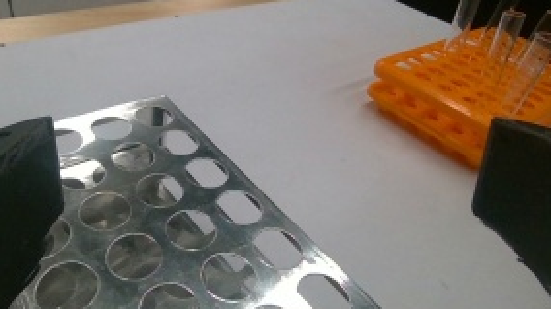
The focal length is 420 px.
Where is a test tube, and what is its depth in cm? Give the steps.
Pixel: (530, 67)
Edge pixels: (508, 103), (550, 34)
Size in the image = sqrt((550 - 508)^2 + (103 - 34)^2) = 81 px
Physical size ≈ 5.6 cm
Depth = focal length * physical size / size in the image = 420 * 5.6 / 81 = 29.0 cm
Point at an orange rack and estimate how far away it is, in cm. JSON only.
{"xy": [433, 94], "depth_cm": 34.2}
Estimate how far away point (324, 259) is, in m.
0.239
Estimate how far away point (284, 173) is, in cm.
30.7
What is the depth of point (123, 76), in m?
0.385
